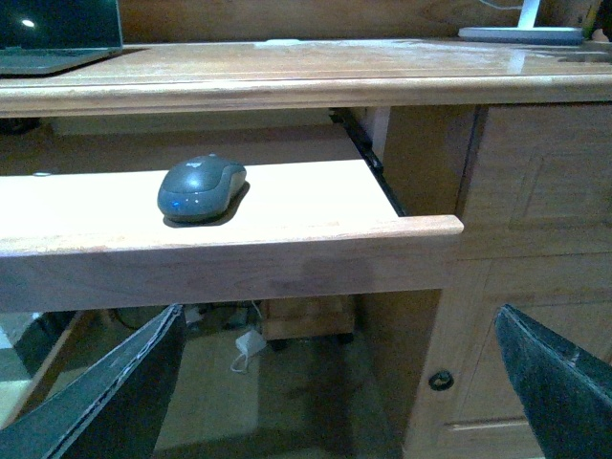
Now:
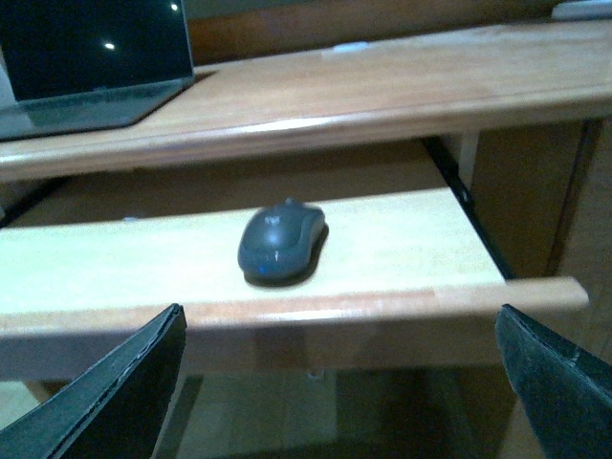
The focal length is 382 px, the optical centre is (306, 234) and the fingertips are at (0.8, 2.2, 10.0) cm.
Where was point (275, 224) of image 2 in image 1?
[197, 168]
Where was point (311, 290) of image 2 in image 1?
[228, 226]
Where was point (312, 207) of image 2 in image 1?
[233, 162]
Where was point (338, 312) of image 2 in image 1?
[252, 239]
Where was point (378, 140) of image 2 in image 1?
[299, 108]
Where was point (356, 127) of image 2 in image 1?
[279, 92]
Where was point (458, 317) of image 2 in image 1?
[358, 242]
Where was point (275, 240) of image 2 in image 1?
[196, 183]
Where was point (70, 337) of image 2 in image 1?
out of view
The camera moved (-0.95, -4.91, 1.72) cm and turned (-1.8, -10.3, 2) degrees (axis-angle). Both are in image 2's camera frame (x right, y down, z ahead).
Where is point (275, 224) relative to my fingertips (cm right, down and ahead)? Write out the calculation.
Match in image 1: (197, 168)
Lens distortion: small
Corrected for the turn = (197, 168) rotated by (1.8, 10.3, -2) degrees = (266, 161)
Parallax in y = 161 - 224 = -63 px
Pixels from centre = 161 - 234 = -73 px
Depth = (focal length · move down - pixels from centre · move ahead) / parallax = (382 · (-4.91) - (-73) · 1.72) / (-63) = (-1875.62 - (-125.56)) / (-63) = -1750.06 / (-63) = 27.8 cm
Right of the camera = (x - centre x) · depth / focal length = (275 - 306) · 27.8 / 382 = -2.3 cm
Down from the camera = (y - centre y) · depth / focal length = (224 - 234) · 27.8 / 382 = -0.7 cm
Offset = (right, down, depth) - fingertips = (-2.3, -0.7, 27.8) - (0.8, 2.2, 10.0) = (-3.1, -2.9, 17.8) cm
If I closed now, would that point be between the fingertips? no
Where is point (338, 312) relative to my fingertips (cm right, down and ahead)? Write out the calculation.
Match in image 1: (252, 239)
Lens distortion: small
Corrected for the turn = (252, 239) rotated by (1.8, 10.3, -2) degrees = (321, 228)
Parallax in y = 228 - 312 = -84 px
Pixels from centre = 228 - 234 = -6 px
Depth = (focal length · move down - pixels from centre · move ahead) / parallax = (382 · (-4.91) - (-6) · 1.72) / (-84) = (-1875.62 - (-10.32)) / (-84) = -1865.3 / (-84) = 22.2 cm
Right of the camera = (x - centre x) · depth / focal length = (338 - 306) · 22.2 / 382 = 1.9 cm
Down from the camera = (y - centre y) · depth / focal length = (312 - 234) · 22.2 / 382 = 4.5 cm
Offset = (right, down, depth) - fingertips = (1.9, 4.5, 22.2) - (0.8, 2.2, 10.0) = (1.1, 2.3, 12.2) cm
If I closed now, would that point be between the fingertips? no
